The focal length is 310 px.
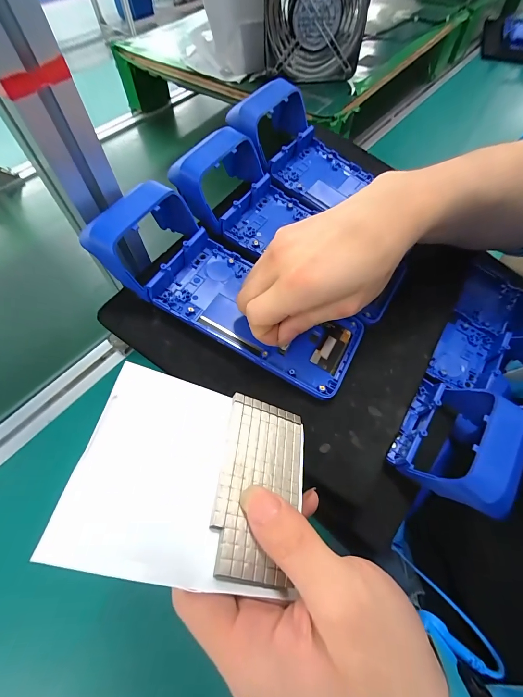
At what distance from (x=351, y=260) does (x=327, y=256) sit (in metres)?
0.015

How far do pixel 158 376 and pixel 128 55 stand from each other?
727mm

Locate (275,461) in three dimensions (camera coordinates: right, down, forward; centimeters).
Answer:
(0.8, 6.6, 17.9)

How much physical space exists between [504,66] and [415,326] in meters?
1.027

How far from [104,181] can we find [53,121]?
48mm

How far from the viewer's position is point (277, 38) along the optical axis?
1.646ft

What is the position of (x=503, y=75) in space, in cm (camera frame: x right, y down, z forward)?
(62.6, -70.7, 79.6)

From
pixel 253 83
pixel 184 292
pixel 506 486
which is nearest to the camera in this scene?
pixel 506 486

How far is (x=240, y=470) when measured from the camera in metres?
0.166

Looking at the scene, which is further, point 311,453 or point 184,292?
point 184,292

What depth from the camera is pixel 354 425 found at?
22.9 cm

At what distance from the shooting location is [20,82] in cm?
17.2

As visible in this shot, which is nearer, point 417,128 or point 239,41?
point 239,41

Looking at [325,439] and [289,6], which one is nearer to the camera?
[325,439]

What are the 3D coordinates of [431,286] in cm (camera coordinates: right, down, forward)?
(16.6, -6.1, 29.9)

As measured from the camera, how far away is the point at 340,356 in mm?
249

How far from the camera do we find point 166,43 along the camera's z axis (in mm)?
582

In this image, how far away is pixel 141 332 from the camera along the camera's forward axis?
0.245m

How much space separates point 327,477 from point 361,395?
0.223 ft

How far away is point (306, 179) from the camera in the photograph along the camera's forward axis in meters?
0.326

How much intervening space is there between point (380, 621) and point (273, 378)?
0.489 feet

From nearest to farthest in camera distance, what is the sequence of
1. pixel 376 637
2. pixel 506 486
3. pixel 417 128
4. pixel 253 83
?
pixel 376 637
pixel 506 486
pixel 253 83
pixel 417 128

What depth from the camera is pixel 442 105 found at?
725 mm
